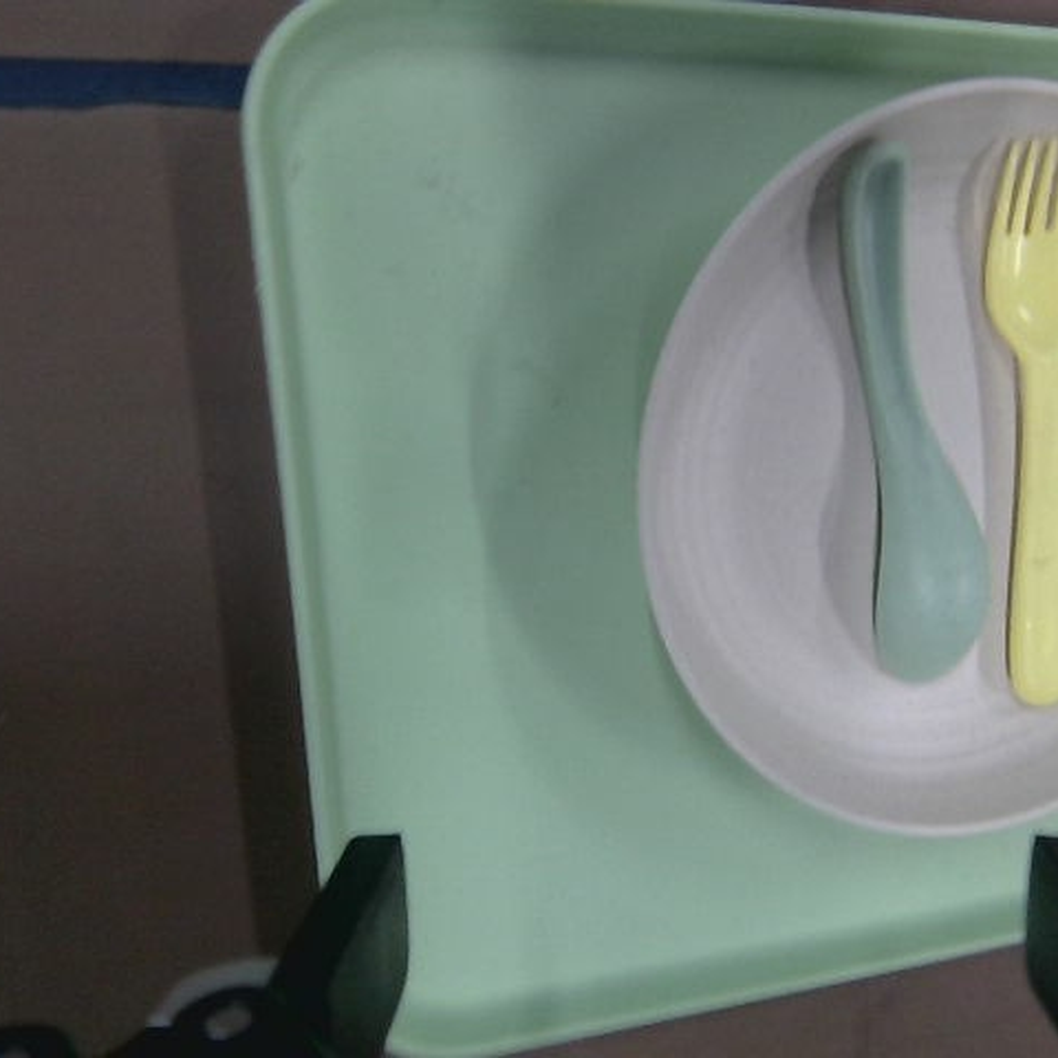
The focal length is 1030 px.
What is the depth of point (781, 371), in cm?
28.4
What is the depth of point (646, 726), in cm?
29.6
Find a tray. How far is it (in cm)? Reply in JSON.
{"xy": [499, 186], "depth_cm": 25.7}
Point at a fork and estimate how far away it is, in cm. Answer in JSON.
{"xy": [1032, 214], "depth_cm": 28.8}
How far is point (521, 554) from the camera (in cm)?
27.6
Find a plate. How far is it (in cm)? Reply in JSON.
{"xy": [759, 497], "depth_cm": 28.7}
